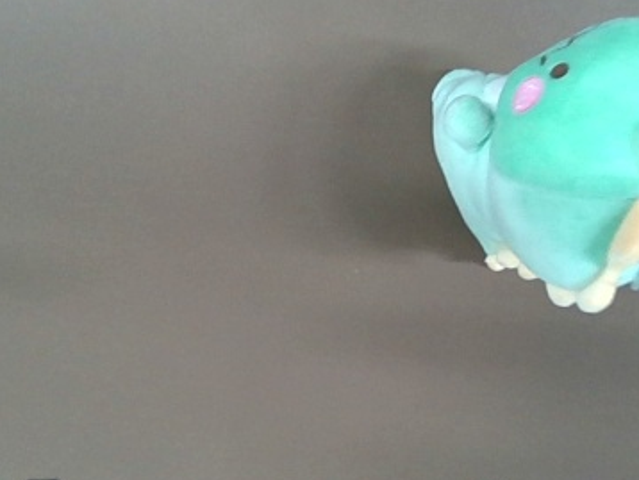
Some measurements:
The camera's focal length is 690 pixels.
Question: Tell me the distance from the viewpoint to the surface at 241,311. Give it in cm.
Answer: ~49.0 cm

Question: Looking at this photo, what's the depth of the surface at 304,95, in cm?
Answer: ~45.3 cm

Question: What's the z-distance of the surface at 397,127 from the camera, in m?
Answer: ~0.459 m

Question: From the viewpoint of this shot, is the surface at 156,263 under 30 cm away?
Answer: No

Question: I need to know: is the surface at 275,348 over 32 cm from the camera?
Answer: Yes

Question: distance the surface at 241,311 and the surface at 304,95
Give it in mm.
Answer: ~157 mm

